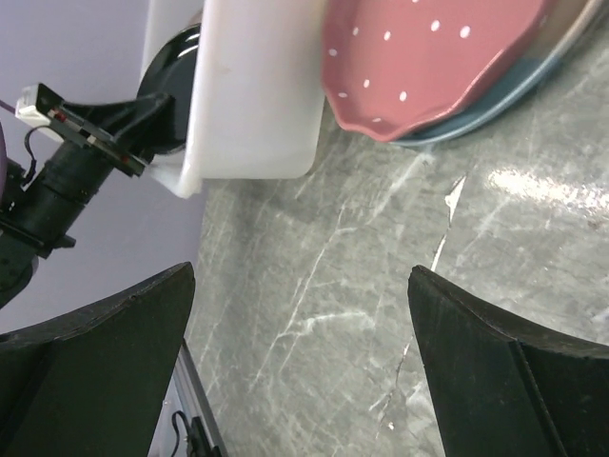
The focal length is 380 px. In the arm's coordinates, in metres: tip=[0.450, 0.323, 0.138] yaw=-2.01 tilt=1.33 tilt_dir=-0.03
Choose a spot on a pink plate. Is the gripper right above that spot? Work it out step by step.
Pink plate: at (409, 62)
Spot straight below the gripper: (482, 283)
Offset right in the picture: about -0.019 m
Offset up in the picture: about 0.145 m
Picture right, in the arm's axes = (cos(yaw), sin(yaw)) = (cos(-2.01), sin(-2.01)) = (-0.425, -0.905)
Picture up, in the arm's axes = (-sin(yaw), cos(yaw)) = (0.905, -0.425)
Move = offset right * picture right + offset up * picture up = -0.019 * (-0.425, -0.905) + 0.145 * (0.905, -0.425) = (0.139, -0.044) m
Goal = tip + move = (0.450, 0.323) + (0.139, -0.044) = (0.589, 0.279) m
Length of the move = sqrt(0.139^2 + (-0.044)^2) = 0.146 m
Lined up (within 0.02 m)? 0.146 >= 0.02, so no
